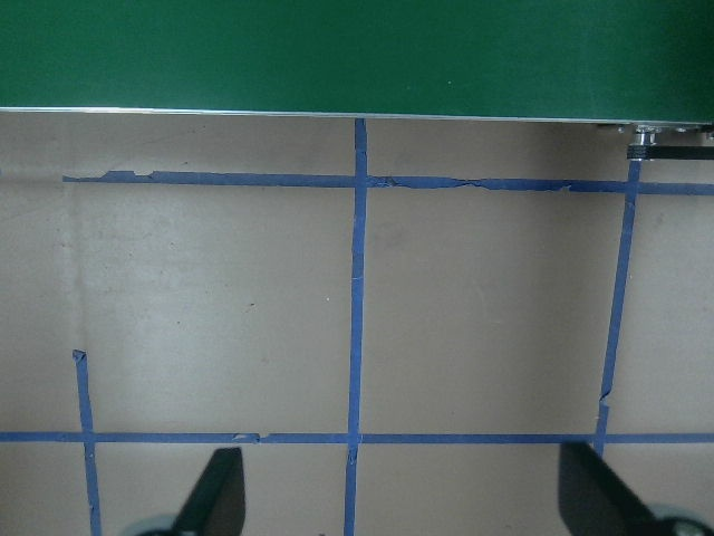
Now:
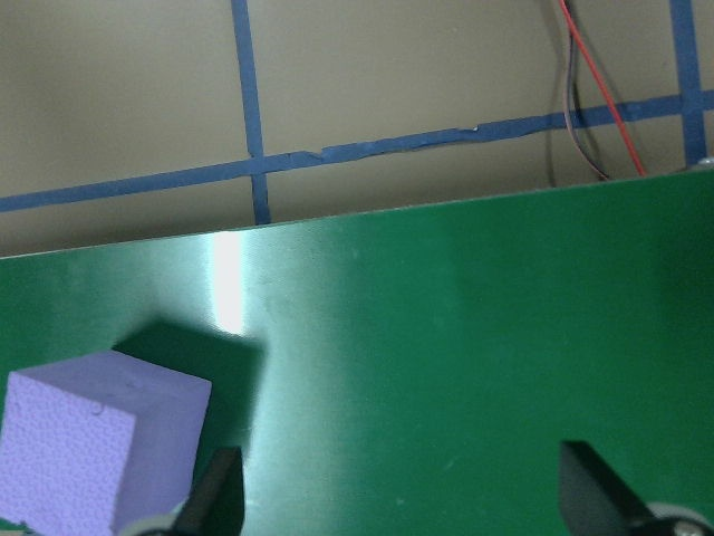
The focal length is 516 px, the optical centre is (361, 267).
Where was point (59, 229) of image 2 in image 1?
out of view
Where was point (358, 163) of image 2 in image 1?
out of view
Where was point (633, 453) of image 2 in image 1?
[616, 69]
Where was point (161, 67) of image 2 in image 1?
out of view
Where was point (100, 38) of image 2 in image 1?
out of view
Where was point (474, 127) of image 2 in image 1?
out of view
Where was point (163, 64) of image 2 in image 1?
out of view
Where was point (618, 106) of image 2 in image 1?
out of view
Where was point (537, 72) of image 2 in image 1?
out of view
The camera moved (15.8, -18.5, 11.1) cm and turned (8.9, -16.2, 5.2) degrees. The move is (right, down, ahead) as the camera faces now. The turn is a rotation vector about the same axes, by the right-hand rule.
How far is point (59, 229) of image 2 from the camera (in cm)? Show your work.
In image 1: out of view, so can't triangulate
Depth ≈ 35.0 cm
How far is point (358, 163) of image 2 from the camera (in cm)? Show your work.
In image 1: out of view, so can't triangulate
Depth ≈ 30.1 cm
